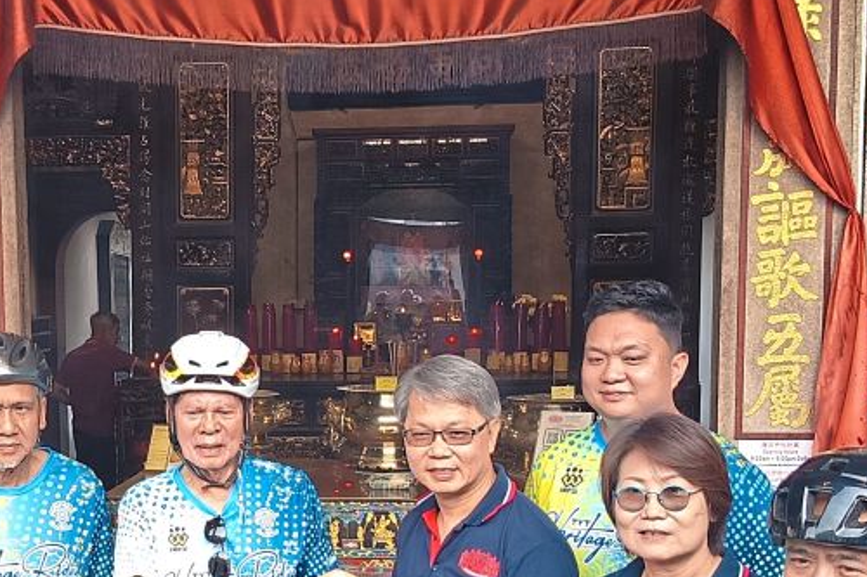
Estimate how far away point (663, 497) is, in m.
2.372
